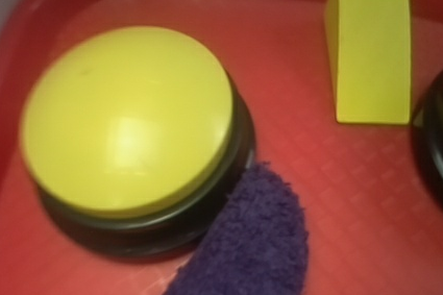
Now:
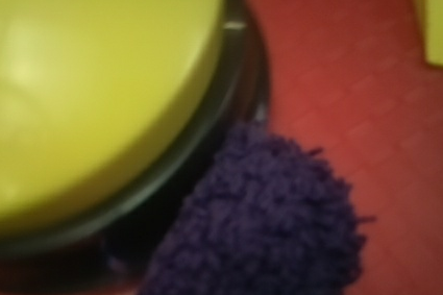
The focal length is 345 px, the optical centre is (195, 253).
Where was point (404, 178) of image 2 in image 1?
[323, 186]
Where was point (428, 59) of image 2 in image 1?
[337, 120]
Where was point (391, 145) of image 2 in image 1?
[315, 168]
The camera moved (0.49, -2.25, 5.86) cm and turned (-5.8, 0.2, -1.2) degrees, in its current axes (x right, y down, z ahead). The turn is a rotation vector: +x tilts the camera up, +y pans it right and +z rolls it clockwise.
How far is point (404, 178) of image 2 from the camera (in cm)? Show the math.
Match in image 1: (323, 186)
Lens distortion: too large to triangulate
Depth ≈ 7.4 cm
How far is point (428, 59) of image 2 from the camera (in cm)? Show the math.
Match in image 1: (337, 120)
Lens distortion: too large to triangulate
Depth ≈ 7.6 cm
